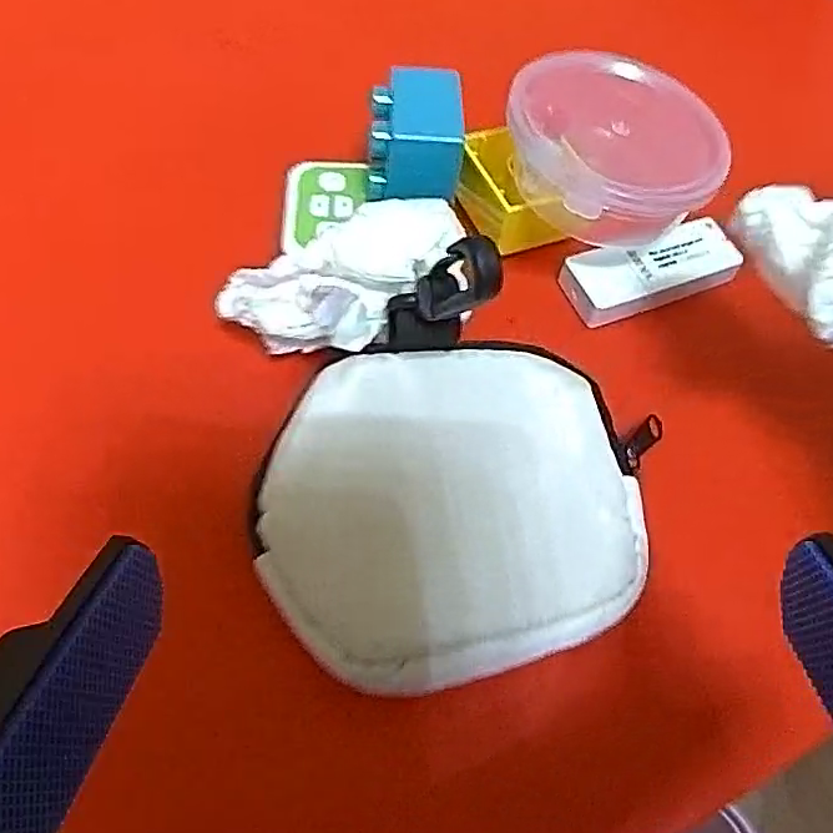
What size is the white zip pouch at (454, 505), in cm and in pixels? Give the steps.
Real size ≈ 8.2 cm
Opposite edges: (324, 367), (583, 643)
Size in pixels = √((583 - 324)² + (643 - 367)²) = 378 px
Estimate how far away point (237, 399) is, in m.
0.18
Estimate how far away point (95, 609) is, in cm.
8.6
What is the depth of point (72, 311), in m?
0.18
